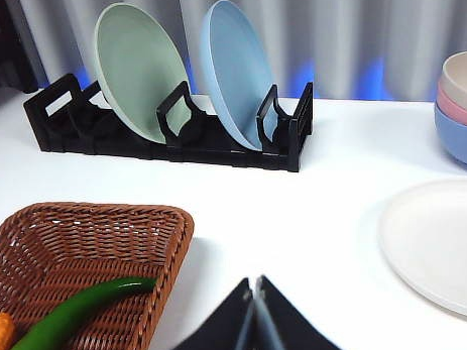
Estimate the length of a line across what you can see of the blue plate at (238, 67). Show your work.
Real span: about 18.6 cm
Edges: (224, 0), (252, 148)
Span in pixels = sqrt((252 - 224)^2 + (148 - 0)^2) = 151 px
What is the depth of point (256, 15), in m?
0.715
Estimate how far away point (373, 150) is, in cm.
65.2
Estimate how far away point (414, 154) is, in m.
0.635
